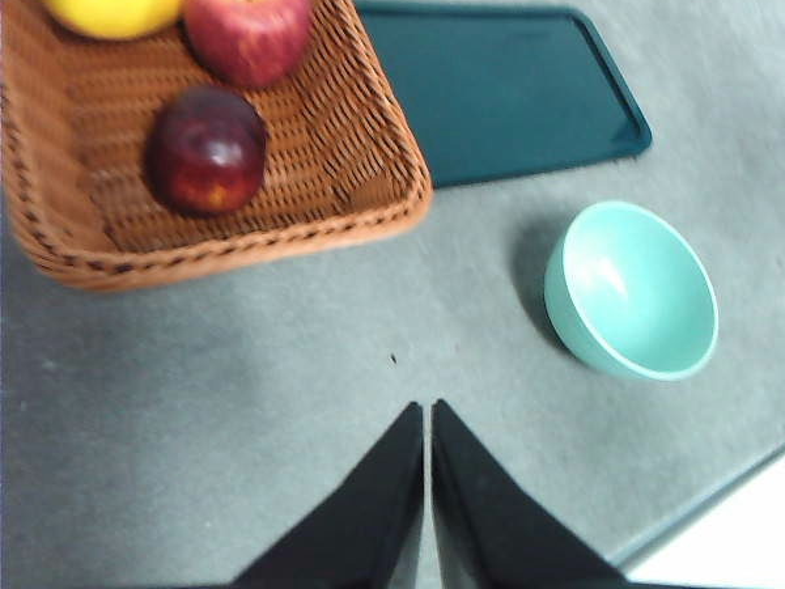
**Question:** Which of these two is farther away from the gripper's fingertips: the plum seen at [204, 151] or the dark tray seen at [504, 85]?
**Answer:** dark tray

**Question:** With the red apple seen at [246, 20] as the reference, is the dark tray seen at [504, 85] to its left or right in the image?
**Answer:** right

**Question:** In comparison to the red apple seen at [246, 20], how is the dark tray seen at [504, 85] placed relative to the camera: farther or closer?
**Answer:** farther

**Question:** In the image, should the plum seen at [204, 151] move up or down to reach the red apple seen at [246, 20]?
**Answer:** up

